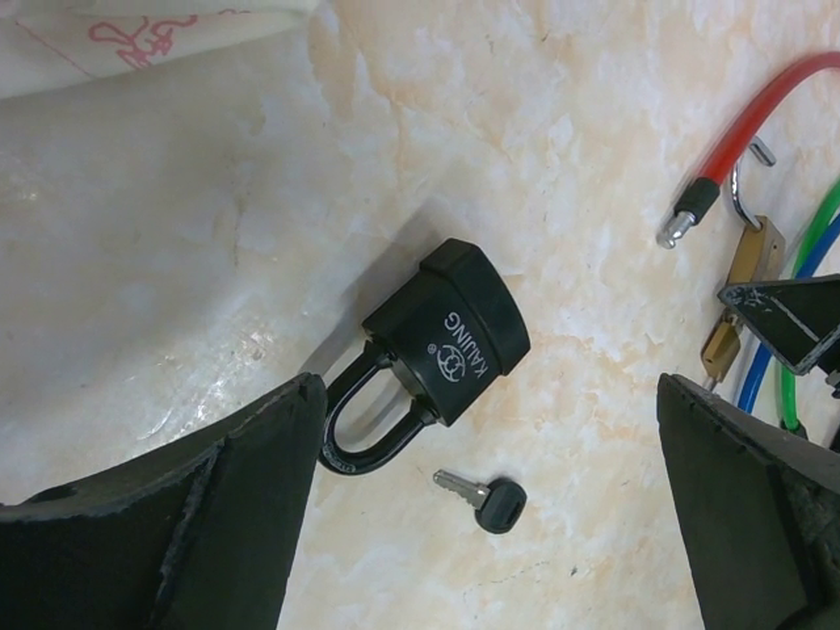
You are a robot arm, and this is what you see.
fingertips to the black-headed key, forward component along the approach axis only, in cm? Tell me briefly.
Around 2.7 cm forward.
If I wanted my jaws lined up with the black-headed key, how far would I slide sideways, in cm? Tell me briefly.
For the black-headed key: 0.2 cm right.
